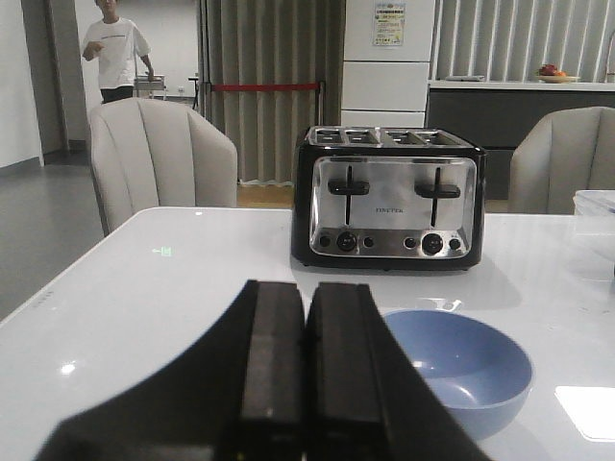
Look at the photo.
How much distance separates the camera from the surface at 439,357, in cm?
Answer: 43.0 cm
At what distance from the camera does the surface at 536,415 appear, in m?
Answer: 0.390 m
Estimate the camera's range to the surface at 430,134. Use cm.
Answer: 75.9 cm
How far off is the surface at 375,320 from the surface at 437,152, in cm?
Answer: 54.5 cm
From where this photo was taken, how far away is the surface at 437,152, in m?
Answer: 0.612 m
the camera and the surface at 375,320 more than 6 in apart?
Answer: no
